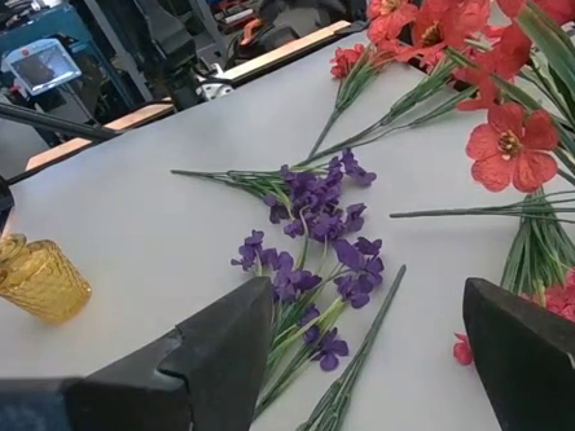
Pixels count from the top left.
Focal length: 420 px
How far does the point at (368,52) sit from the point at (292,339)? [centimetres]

53.5

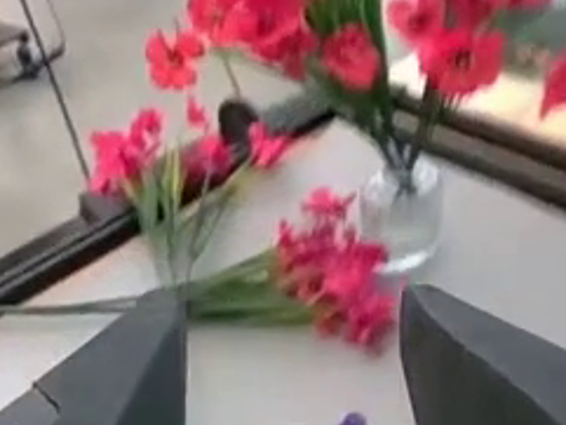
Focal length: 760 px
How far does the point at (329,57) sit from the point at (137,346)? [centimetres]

35.7

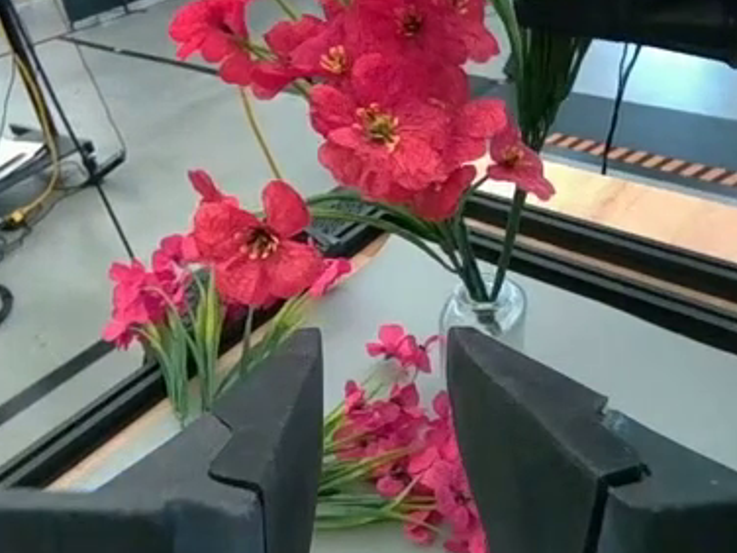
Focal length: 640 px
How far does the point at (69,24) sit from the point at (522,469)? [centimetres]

512.3

